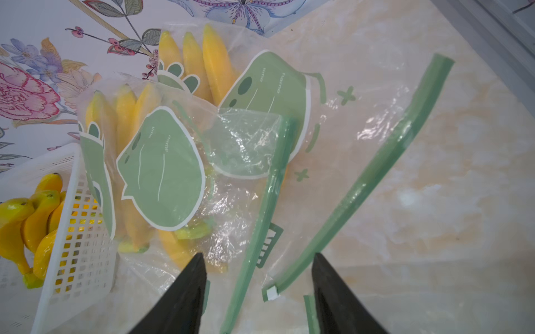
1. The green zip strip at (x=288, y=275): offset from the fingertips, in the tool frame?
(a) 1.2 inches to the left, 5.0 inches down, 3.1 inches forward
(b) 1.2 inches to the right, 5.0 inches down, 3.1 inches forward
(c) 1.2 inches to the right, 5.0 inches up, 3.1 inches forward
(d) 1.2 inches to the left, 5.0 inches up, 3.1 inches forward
(b)
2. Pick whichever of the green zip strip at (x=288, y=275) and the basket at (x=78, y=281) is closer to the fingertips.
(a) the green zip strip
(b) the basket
(a)
